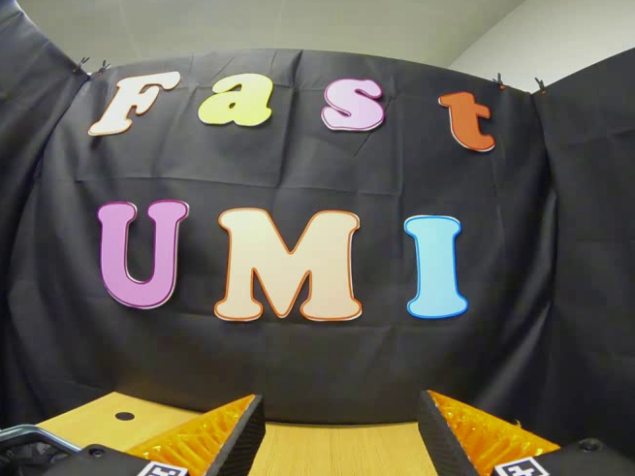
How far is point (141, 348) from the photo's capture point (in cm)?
66.4

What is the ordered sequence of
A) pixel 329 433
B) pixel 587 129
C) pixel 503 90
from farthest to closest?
pixel 503 90
pixel 587 129
pixel 329 433

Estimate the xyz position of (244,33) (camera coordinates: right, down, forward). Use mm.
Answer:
(-580, -1744, 1790)

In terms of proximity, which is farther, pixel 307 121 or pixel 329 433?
pixel 307 121

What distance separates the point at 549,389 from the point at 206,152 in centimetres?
134.5

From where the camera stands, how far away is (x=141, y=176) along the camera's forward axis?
75.5 cm

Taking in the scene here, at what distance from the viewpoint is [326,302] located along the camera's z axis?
730 mm

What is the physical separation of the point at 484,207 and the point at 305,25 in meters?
1.969

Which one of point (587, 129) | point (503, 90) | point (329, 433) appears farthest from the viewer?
point (503, 90)

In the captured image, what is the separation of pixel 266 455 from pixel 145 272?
0.571 meters

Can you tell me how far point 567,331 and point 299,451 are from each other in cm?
88.1

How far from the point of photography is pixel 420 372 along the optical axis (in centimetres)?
70.4

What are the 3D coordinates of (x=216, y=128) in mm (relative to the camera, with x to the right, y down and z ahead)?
(-294, -360, 813)

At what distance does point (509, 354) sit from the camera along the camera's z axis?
742mm

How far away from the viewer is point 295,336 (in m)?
0.707

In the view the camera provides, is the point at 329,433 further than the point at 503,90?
No

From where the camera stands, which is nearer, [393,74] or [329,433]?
[329,433]

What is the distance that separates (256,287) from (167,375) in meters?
0.368

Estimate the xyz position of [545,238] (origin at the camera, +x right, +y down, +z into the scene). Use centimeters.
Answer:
(74.7, -1.4, 82.2)

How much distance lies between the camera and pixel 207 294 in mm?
706

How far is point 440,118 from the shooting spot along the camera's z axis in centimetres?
88.0

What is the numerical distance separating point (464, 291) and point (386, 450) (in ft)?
1.676

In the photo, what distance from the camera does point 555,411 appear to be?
61.6 cm
